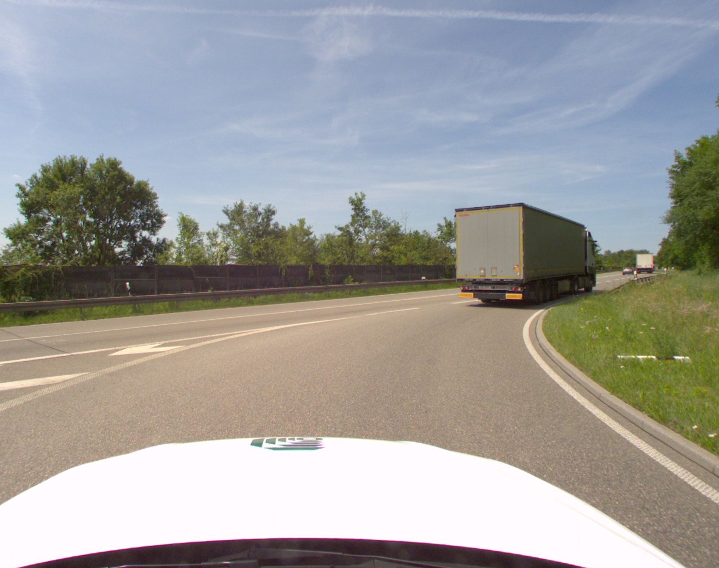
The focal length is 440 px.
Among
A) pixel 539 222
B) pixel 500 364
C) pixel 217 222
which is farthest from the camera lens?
pixel 217 222

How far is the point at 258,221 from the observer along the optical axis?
96.3 feet

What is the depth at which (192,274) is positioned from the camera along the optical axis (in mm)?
20339

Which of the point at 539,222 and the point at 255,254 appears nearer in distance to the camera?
the point at 539,222

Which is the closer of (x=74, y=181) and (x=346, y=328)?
(x=346, y=328)

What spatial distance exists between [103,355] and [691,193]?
43.3m

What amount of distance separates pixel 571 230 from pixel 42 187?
103ft

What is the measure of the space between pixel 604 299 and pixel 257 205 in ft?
65.7

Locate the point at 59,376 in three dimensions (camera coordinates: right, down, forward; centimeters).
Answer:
(-452, 139, 599)

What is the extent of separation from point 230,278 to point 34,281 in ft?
30.4

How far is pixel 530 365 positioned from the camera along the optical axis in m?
7.79

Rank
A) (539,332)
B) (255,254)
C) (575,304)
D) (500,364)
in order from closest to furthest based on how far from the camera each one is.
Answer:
(500,364), (539,332), (575,304), (255,254)

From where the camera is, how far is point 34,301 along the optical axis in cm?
1455

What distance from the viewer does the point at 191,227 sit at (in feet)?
82.2

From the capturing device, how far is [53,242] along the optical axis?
26013mm

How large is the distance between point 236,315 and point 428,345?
8837 millimetres

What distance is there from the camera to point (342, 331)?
11.2 meters

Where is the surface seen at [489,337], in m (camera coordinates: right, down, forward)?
(2.78, 1.18, 10.69)

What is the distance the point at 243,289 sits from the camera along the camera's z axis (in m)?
22.9

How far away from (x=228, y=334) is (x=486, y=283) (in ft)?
42.4

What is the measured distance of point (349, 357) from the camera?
801 centimetres

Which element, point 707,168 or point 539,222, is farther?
point 707,168

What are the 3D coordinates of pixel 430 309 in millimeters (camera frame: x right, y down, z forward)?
(2487, 934, 17360)
